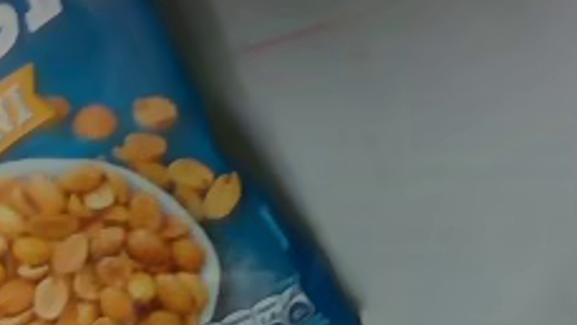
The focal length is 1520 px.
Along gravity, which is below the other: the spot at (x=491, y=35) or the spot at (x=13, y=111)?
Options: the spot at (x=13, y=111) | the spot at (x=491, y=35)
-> the spot at (x=491, y=35)
